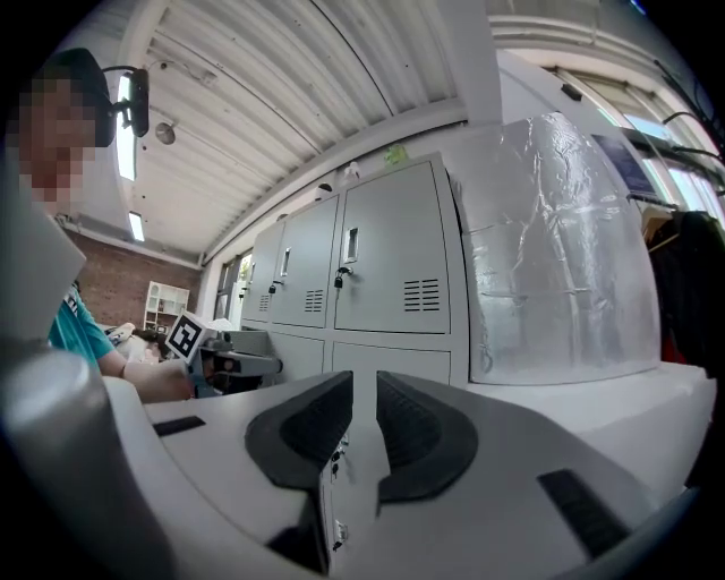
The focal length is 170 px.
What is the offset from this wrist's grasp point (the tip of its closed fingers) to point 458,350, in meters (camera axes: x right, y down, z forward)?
(0.168, 0.055, 0.159)

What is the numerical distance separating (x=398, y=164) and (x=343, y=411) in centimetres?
55.2

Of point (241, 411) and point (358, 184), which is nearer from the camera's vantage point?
point (241, 411)

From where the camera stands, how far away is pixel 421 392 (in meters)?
0.08

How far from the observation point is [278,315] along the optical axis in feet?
1.80

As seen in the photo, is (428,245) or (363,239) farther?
(363,239)

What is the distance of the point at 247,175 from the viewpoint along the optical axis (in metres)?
1.49

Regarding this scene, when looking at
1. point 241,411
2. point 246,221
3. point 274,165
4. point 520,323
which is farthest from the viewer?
point 246,221

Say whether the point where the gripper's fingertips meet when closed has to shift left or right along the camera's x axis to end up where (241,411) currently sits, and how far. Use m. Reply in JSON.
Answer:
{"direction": "left", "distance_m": 0.041}

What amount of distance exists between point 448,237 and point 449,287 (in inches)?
4.01

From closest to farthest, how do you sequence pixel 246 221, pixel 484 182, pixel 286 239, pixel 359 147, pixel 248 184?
pixel 484 182 → pixel 286 239 → pixel 359 147 → pixel 248 184 → pixel 246 221

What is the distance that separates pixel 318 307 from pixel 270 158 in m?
1.80

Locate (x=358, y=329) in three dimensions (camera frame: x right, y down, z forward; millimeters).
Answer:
(-14, 92, 376)

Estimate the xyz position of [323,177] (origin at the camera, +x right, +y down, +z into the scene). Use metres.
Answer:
(-0.385, -1.029, 1.405)

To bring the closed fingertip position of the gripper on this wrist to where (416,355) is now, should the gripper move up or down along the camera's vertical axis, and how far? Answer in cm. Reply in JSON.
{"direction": "down", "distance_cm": 7.2}

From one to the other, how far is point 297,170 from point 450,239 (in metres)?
1.85

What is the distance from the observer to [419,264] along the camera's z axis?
335mm

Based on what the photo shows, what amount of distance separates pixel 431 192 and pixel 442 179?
0.04 metres

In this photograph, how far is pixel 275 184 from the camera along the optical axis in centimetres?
168.4

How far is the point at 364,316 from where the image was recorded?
1.232ft

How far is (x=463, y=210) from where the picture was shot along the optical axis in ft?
1.25

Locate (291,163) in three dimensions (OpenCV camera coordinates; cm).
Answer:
(-74.3, -126.4, 143.6)

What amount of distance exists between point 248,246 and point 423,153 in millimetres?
2972

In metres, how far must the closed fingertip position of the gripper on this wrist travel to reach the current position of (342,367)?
0.30

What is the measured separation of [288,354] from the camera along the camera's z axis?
0.48 metres

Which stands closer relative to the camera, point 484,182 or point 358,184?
point 484,182

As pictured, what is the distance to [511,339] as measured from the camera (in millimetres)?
271
